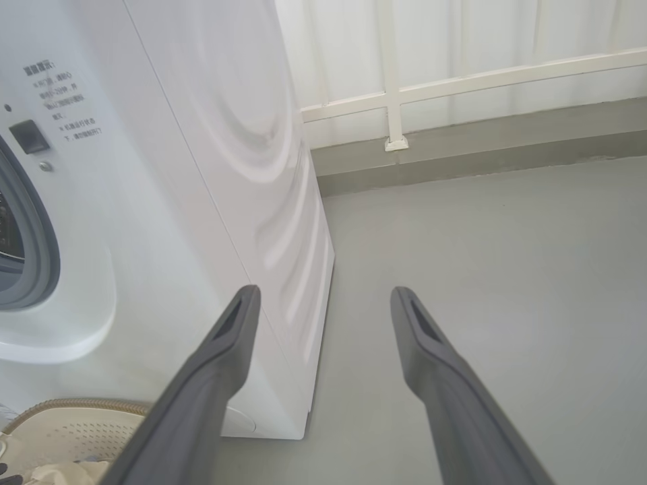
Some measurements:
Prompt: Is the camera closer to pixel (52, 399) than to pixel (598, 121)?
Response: yes

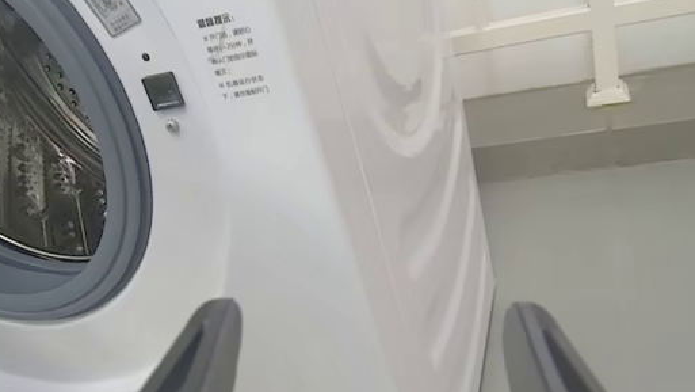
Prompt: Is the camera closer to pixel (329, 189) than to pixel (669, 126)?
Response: yes

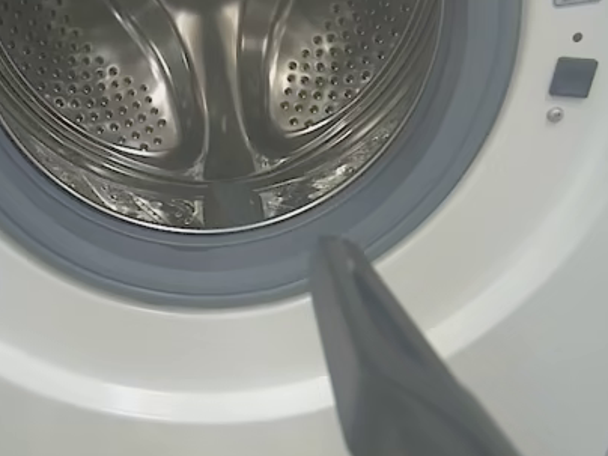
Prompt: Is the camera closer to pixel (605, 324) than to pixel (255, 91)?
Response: yes

